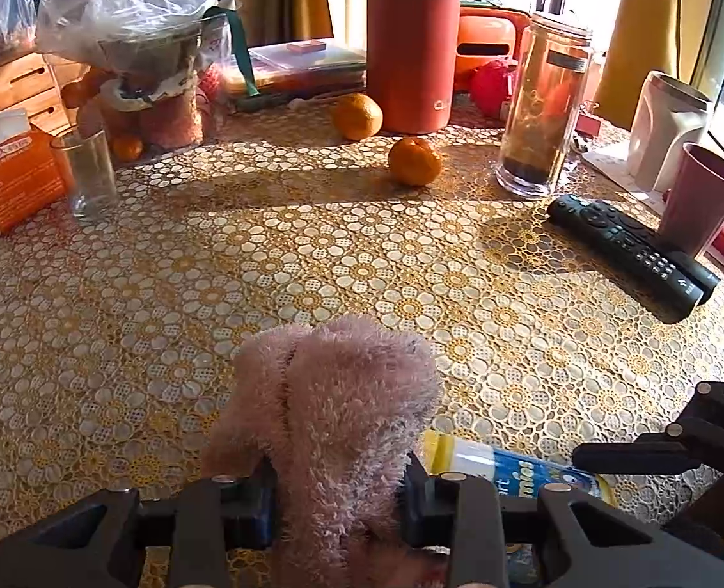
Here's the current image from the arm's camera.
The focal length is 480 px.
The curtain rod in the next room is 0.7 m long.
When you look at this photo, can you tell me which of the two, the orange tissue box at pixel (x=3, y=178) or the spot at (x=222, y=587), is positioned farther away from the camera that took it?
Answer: The orange tissue box at pixel (x=3, y=178)
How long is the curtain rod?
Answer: 0.7 m
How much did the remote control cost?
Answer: The photo can't tell us what the remote cost.
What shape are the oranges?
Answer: Round, like balls
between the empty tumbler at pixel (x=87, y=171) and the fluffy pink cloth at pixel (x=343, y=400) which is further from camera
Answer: The empty tumbler
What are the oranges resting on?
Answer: The oranges are on a table with a flower-patterned cover.
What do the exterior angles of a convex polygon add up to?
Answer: Taking one at each vertex, they add up to 360 degrees.
